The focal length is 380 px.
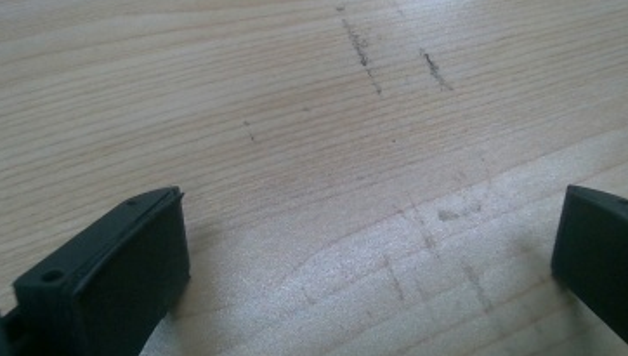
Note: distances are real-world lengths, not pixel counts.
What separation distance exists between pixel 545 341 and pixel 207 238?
0.09 m

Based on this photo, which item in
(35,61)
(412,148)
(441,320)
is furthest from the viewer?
(35,61)

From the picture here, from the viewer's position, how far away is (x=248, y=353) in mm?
89

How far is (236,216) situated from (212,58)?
0.193ft

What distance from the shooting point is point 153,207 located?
76 mm

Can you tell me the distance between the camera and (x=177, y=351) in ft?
0.29

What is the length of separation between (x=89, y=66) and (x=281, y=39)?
0.07m

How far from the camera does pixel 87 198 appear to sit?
0.356ft

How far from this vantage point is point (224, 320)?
0.09 m

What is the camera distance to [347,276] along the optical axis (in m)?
0.10

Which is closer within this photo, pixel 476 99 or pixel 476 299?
pixel 476 299

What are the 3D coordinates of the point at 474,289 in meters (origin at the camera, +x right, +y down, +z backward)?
(0.040, 0.028, -0.092)

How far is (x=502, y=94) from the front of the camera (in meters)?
0.12

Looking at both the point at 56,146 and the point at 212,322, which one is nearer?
the point at 212,322

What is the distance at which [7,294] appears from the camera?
97mm

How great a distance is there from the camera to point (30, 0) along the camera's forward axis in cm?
14.5

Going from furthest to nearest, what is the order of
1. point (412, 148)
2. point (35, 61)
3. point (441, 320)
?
point (35, 61) → point (412, 148) → point (441, 320)

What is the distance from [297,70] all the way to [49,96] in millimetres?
81

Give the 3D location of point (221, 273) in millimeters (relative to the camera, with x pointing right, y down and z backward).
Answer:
(-24, 25, -97)

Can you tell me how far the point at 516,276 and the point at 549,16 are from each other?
9.9 cm

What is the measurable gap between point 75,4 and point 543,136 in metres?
0.17

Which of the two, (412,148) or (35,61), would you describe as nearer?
(412,148)

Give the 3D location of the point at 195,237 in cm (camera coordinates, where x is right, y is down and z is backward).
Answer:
(-3.2, 1.6, -10.2)
